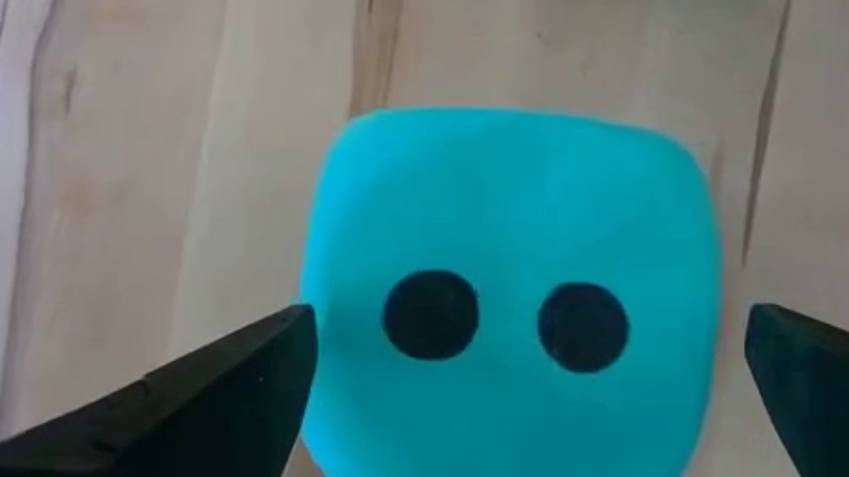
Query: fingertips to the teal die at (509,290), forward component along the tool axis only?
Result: Still 0.9 centimeters.
